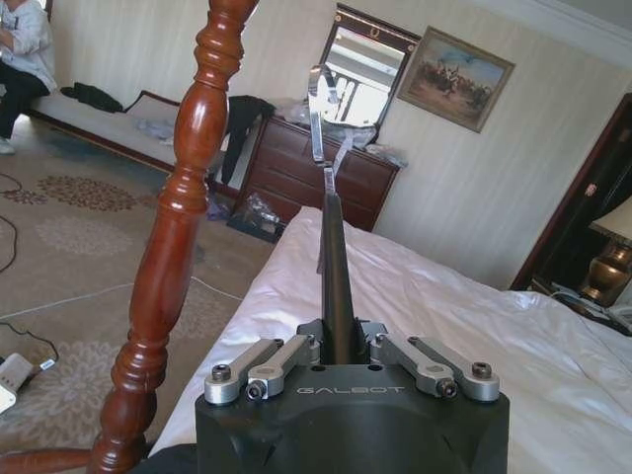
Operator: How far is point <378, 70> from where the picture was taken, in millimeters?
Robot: Roughly 3359 mm from the viewpoint.
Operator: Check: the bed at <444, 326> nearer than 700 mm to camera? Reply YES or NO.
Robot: NO.
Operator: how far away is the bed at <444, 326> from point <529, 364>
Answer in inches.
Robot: It's about 10.7 in.
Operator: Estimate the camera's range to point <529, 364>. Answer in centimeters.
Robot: Roughly 113.5 cm from the viewpoint.
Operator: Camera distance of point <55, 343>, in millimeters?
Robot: It's 1345 mm away.
